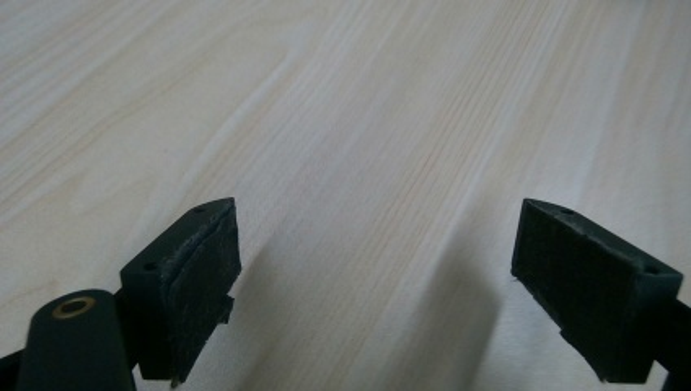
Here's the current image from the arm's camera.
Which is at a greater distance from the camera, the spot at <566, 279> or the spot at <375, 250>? The spot at <375, 250>.
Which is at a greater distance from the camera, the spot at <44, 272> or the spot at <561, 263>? The spot at <44, 272>.
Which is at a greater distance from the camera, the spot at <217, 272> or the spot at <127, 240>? The spot at <127, 240>.
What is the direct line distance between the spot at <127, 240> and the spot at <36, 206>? ~35 millimetres.
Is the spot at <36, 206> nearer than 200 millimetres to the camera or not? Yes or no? Yes.
